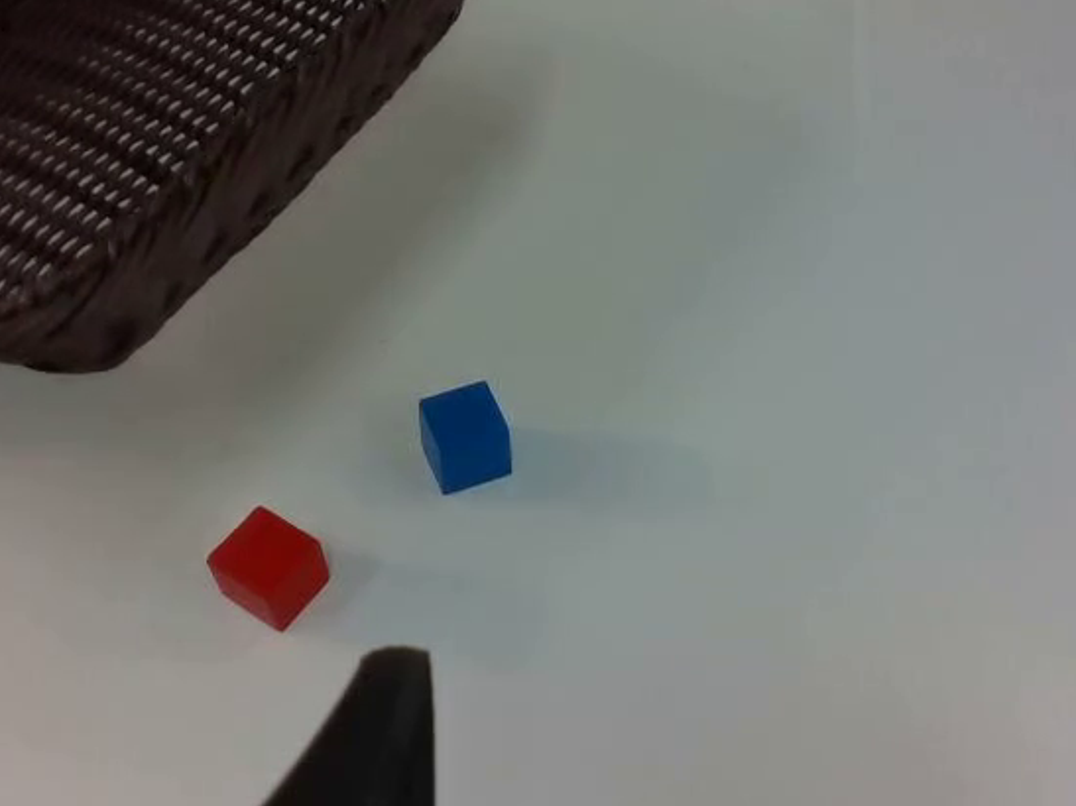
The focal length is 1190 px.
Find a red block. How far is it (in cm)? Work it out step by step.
Location: (266, 567)
Endpoints: (231, 534), (311, 601)
Size in pixels = √((311 − 231)² + (601 − 534)²) = 104 px
Actual size ≈ 3.9 cm
Depth = focal length × actual size ÷ size in pixels = 1190 × 3.9 ÷ 104 = 44.6 cm
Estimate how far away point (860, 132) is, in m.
0.615
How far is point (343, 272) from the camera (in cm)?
56.5
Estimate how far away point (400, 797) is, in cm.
8.5
